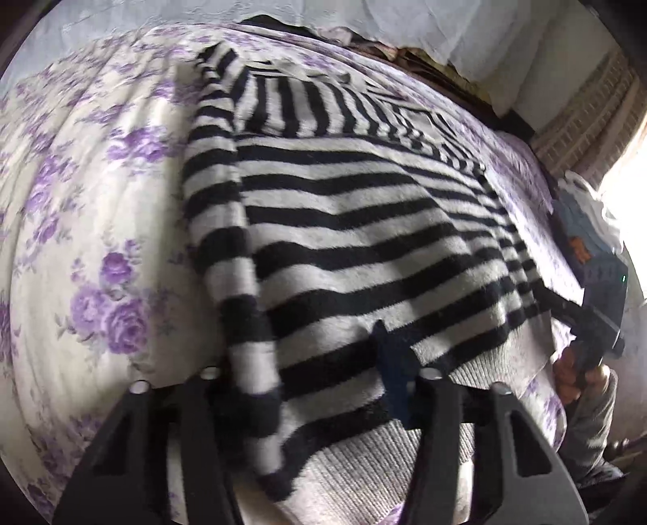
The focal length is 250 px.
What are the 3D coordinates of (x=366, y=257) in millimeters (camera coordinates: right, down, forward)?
(27, -5, 141)

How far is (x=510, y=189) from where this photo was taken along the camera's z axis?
0.387 meters

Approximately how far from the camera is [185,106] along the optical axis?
0.152 meters

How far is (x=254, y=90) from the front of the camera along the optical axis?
18.9 cm

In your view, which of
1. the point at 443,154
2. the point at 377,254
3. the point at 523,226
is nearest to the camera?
the point at 377,254

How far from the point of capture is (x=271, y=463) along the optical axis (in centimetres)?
6.7

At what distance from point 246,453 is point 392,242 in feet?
0.448

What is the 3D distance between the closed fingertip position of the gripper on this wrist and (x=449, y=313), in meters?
0.078

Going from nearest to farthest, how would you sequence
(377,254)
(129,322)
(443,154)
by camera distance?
(129,322)
(377,254)
(443,154)

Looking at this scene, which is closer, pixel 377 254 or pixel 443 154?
pixel 377 254

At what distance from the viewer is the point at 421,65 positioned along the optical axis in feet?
1.787

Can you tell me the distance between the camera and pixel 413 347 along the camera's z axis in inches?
4.73

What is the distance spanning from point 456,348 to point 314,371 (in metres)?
0.088

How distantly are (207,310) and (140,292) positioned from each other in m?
0.033

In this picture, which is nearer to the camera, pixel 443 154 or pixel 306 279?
pixel 306 279

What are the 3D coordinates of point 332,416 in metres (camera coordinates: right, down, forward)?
(0.005, 0.064, 0.091)

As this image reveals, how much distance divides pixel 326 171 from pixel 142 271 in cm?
13.3

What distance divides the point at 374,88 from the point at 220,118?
0.333 metres

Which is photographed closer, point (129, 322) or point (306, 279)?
point (129, 322)

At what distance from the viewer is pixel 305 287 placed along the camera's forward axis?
0.113 m

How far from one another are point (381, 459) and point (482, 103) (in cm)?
109.8

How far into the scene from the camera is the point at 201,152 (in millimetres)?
115

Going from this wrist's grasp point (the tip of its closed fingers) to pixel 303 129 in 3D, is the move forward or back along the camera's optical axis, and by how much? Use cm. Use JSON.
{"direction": "forward", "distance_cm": 5.1}

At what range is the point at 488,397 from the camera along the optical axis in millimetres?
61

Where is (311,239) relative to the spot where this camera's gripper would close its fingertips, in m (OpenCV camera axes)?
(-0.004, -0.048, 0.001)

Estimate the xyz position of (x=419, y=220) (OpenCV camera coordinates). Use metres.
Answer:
(0.068, -0.031, 0.160)

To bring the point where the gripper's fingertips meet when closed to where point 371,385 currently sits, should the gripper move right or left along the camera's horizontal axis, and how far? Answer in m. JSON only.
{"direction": "right", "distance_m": 0.022}
